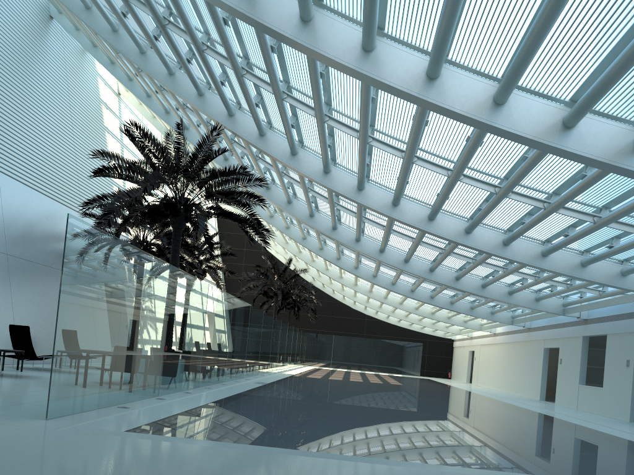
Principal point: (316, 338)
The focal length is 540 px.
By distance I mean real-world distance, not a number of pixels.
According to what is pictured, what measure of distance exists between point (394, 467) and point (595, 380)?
17736 mm

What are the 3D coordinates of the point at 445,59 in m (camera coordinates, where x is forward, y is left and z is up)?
(7.33, -1.75, 3.79)

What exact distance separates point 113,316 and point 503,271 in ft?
39.1

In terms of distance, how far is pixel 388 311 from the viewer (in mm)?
37533

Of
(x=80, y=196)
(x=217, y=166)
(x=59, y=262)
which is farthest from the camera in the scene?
(x=217, y=166)

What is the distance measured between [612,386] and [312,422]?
38.6ft

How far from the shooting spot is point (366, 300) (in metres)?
37.7

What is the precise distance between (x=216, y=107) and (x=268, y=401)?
7.62 m

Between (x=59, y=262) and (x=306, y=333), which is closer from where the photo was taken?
(x=59, y=262)

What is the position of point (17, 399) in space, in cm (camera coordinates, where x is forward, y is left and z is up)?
(842, 467, -97)

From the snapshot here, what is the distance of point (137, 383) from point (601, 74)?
27.4 feet

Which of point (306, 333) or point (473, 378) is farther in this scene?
point (306, 333)

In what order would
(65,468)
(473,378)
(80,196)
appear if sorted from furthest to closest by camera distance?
1. (473,378)
2. (80,196)
3. (65,468)

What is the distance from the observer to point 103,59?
66.9 feet

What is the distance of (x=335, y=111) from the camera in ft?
34.8

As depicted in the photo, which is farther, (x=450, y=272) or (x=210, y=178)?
(x=450, y=272)

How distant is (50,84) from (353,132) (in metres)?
15.1

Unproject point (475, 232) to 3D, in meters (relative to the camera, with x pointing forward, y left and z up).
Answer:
(13.24, -3.90, 2.59)

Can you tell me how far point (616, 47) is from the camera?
5.96 meters

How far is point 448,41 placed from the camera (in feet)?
21.0

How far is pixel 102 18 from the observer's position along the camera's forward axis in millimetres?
14041

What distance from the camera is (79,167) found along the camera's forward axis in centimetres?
2138

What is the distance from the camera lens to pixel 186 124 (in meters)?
19.8
